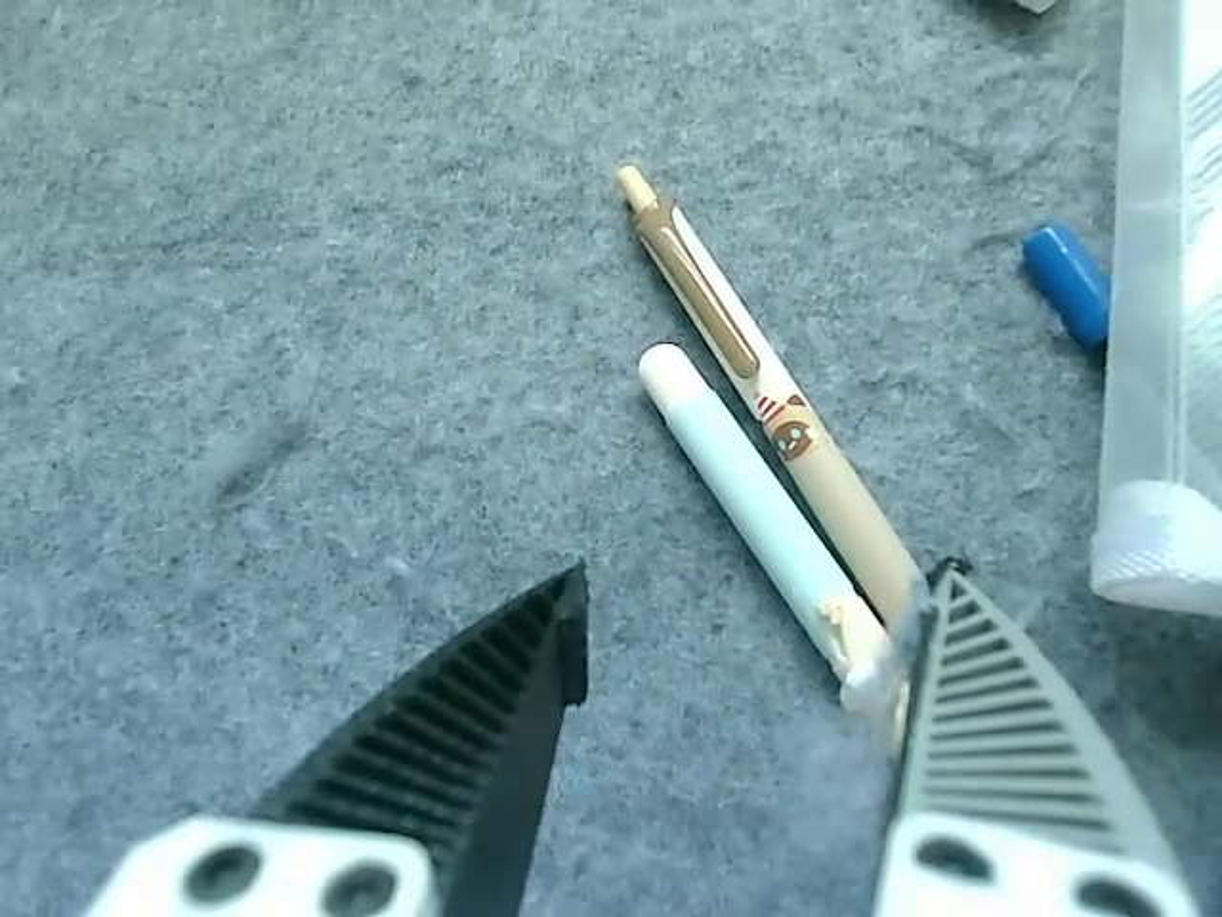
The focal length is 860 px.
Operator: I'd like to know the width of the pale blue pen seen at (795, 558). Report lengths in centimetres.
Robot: Roughly 1.2 centimetres.
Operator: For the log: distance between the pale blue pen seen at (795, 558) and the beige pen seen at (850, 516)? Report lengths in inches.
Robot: Roughly 0.5 inches.
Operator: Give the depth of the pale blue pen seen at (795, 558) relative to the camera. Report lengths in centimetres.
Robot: Roughly 16.4 centimetres.
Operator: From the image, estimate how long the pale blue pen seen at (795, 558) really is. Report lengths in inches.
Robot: Roughly 3.0 inches.
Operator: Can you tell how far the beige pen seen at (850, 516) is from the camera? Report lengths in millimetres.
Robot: Roughly 165 millimetres.
